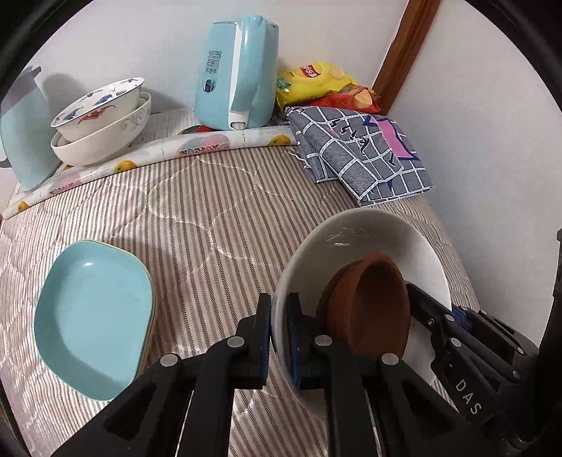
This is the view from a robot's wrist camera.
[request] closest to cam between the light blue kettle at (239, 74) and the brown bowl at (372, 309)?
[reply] the brown bowl
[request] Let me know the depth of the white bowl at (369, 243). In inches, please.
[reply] around 5.2 inches
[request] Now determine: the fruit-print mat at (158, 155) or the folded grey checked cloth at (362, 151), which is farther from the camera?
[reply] the folded grey checked cloth
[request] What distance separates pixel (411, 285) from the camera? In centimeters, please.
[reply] around 12.8 centimeters
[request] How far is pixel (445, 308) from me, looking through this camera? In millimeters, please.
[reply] around 103 millimeters
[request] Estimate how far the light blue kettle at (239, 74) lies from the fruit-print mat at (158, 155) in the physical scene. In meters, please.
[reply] around 0.159 meters
